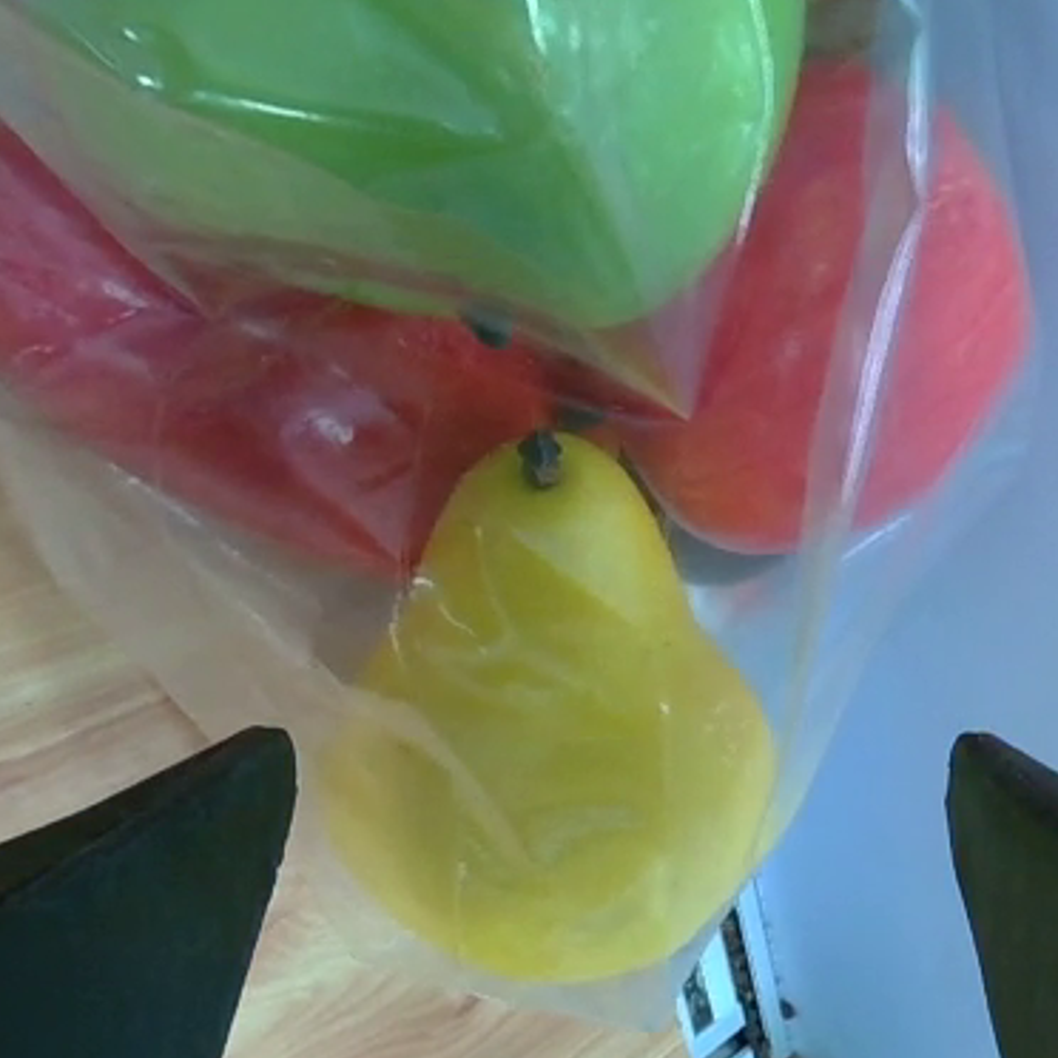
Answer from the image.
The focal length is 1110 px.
<question>Horizontally in the photo, is the path from the yellow pear seen at (558, 738) to the fake food seen at (246, 410) to the right or to the left?</question>
<answer>left</answer>
<question>Moving the zip-top bag seen at (189, 624) horizontally to reach the yellow pear seen at (558, 738): right or left?</question>
<answer>right</answer>
<question>Is the gripper opening of 3 cm too narrow to fit around the yellow pear seen at (558, 738)? (yes/no)</question>
<answer>yes</answer>
<question>On the screen, which way vertically is the zip-top bag seen at (189, 624) from the fake food seen at (246, 410)? Up or down?</question>
<answer>down</answer>
